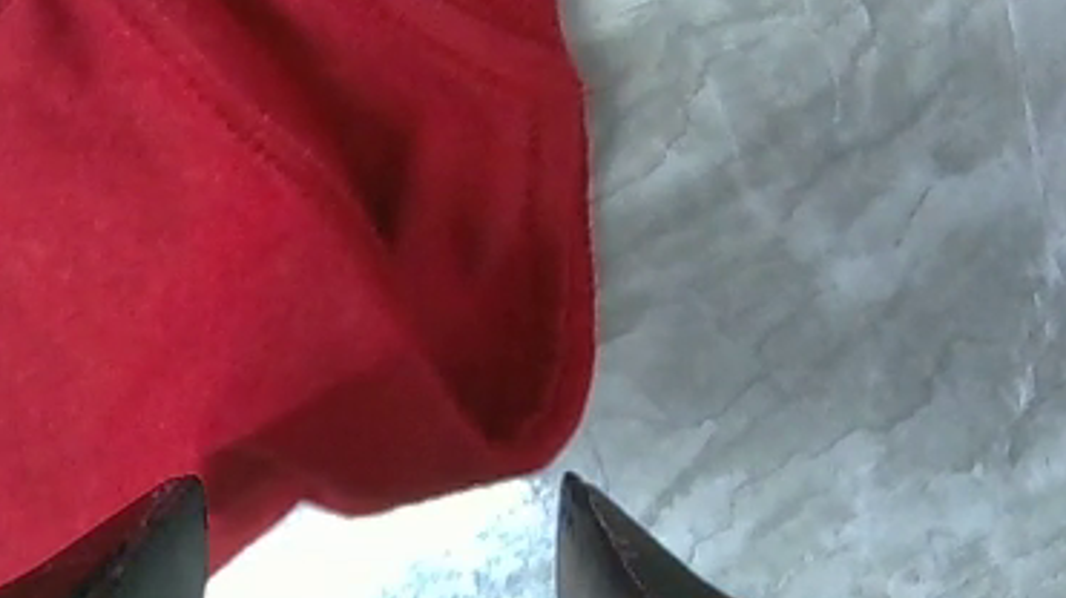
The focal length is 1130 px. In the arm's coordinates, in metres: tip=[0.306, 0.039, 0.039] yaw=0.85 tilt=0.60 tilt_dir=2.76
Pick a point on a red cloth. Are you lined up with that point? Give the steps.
Red cloth: at (27, 102)
Where the gripper would land if it went straight down: (416, 449)
Offset right in the picture: about -0.058 m
Offset up in the picture: about 0.050 m
Picture right, in the arm's axes = (cos(yaw), sin(yaw)) = (cos(0.85), sin(0.85)) = (0.660, 0.751)
Picture up, in the arm's axes = (-sin(yaw), cos(yaw)) = (-0.751, 0.660)
Move = offset right * picture right + offset up * picture up = -0.058 * (0.660, 0.751) + 0.050 * (-0.751, 0.660) = (-0.076, -0.011) m
Target = tip + move = (0.306, 0.039) + (-0.076, -0.011) = (0.230, 0.028) m
Distance to move = sqrt((-0.076)^2 + (-0.011)^2) = 0.077 m
Lined up (within 0.02 m)? 0.077 >= 0.02, so no
